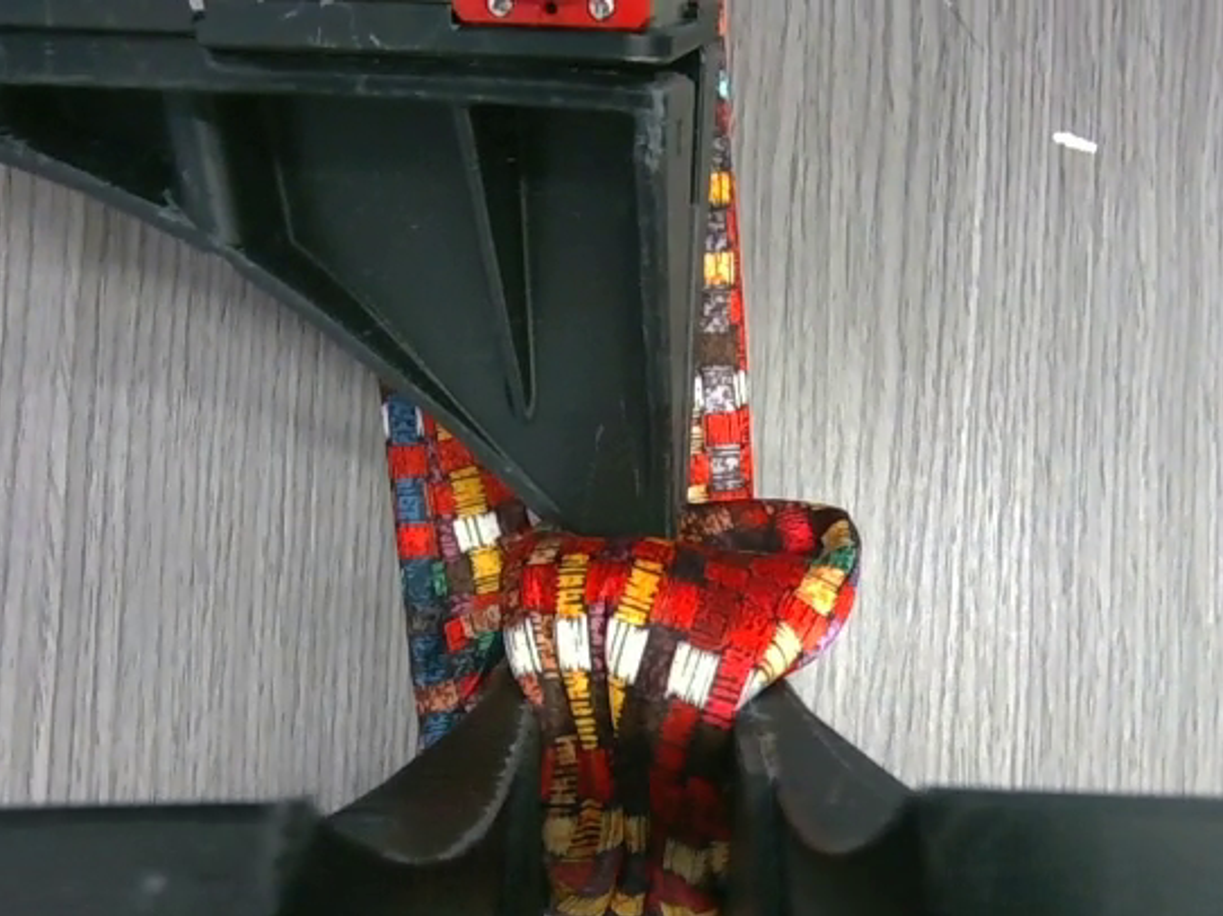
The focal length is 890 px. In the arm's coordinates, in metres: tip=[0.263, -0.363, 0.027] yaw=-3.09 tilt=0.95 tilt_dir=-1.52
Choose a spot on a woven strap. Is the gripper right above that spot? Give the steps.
Woven strap: at (635, 641)
Spot straight below the gripper: (650, 654)
Offset right in the image ≈ -0.002 m
Offset up in the image ≈ 0.004 m
Image right, in the arm's axes = (cos(yaw), sin(yaw)) = (cos(-3.09), sin(-3.09)) = (-0.999, -0.052)
Image up, in the arm's axes = (-sin(yaw), cos(yaw)) = (0.052, -0.999)
Move = offset right × image right + offset up × image up = -0.002 × (-0.999, -0.052) + 0.004 × (0.052, -0.999) = (0.002, -0.004) m
New position = tip + move = (0.263, -0.363) + (0.002, -0.004) = (0.265, -0.367) m
Distance to move = √(0.002² + (-0.004)²) = 0.004 m
Lined up (within 0.02 m)? 0.004 < 0.02, so yes
